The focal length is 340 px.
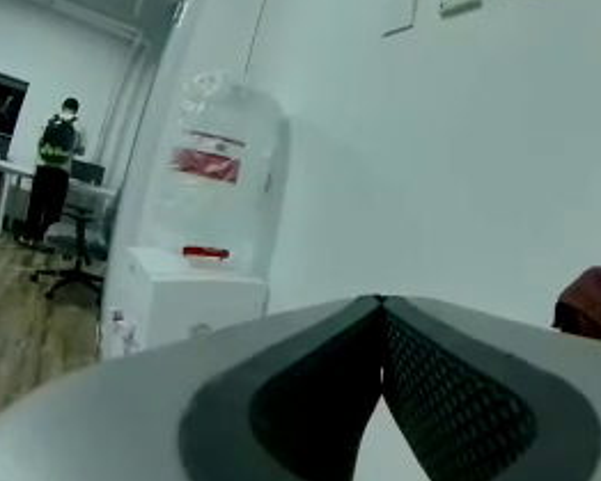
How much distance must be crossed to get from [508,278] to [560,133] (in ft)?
0.664

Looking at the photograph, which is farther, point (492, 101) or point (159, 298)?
point (159, 298)

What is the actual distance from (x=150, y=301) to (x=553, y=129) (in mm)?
776

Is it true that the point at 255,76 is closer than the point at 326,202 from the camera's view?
No

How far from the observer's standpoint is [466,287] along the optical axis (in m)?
0.462

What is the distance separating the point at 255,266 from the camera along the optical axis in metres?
0.973

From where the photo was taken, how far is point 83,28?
3825mm

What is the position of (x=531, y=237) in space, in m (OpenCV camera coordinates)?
(0.286, 0.010, 0.383)

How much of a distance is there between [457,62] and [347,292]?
1.519 feet

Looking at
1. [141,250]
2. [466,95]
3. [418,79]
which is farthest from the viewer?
[141,250]

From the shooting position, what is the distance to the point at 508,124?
40.5cm

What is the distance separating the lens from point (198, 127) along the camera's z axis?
31.07 inches

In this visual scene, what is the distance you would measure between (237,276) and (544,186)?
0.696 m

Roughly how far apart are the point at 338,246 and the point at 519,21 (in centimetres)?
52.7

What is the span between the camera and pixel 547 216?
14.34 inches

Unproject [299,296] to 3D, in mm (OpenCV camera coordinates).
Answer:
(-4, 124, 801)

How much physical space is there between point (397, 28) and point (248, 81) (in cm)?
39.1

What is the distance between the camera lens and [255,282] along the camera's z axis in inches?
34.52

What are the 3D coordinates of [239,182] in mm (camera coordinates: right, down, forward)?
(-145, -133, 825)

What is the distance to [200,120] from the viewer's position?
0.785 meters

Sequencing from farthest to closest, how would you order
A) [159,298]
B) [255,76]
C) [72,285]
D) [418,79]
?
[72,285] → [255,76] → [159,298] → [418,79]

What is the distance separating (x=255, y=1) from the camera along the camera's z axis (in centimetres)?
127.9

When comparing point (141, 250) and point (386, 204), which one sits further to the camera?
point (141, 250)
